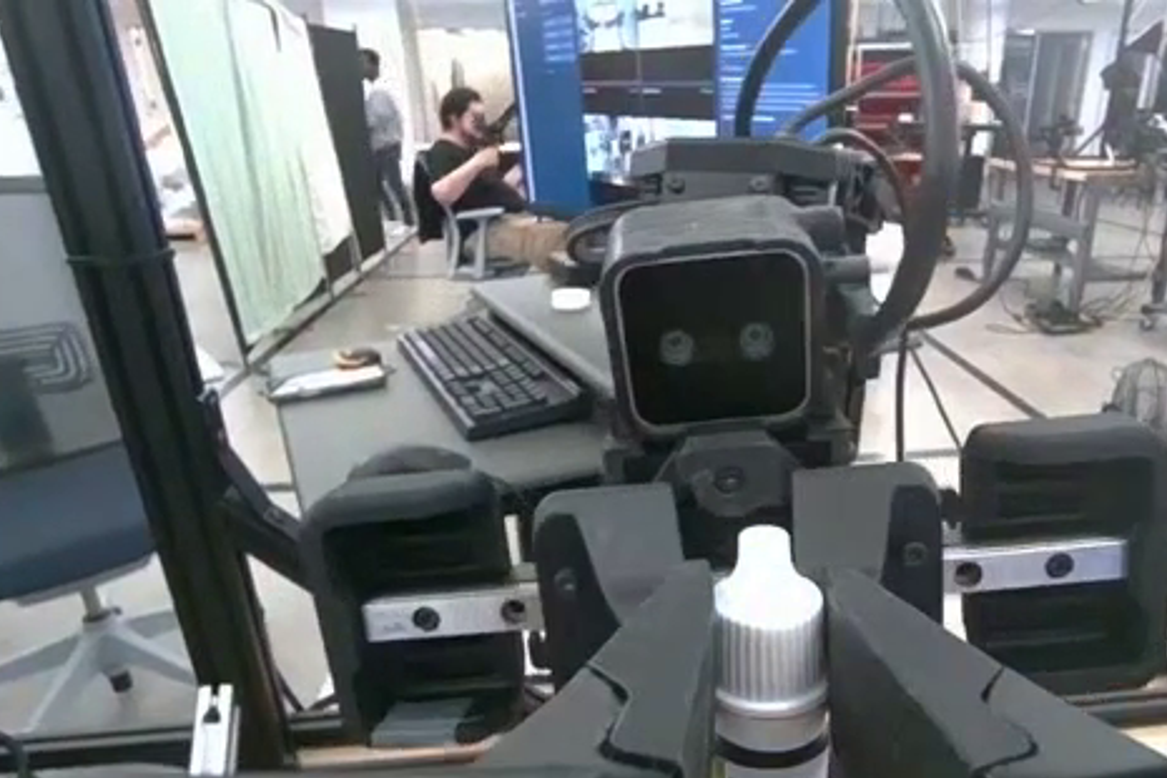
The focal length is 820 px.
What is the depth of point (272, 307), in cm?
439.5
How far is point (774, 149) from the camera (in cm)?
23.5
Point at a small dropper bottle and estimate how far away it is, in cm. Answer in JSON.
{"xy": [771, 724], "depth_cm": 9.7}
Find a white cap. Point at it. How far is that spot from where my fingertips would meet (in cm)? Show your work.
Where the fingertips would meet: pixel (766, 594), depth ≈ 10.9 cm
White cap: pixel (766, 598), depth ≈ 9.7 cm
Forward = object depth − fingertip depth = 9.7 − 10.9 = -1.2 cm
Right of the fingertips ≈ -0.1 cm
Down from the fingertips ≈ -0.2 cm
Straight-line distance = √(forward² + right² + down²) = √((-1.2)² + (-0.1)² + (-0.2)²) = 1.2 cm
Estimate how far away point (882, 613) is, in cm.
8.9
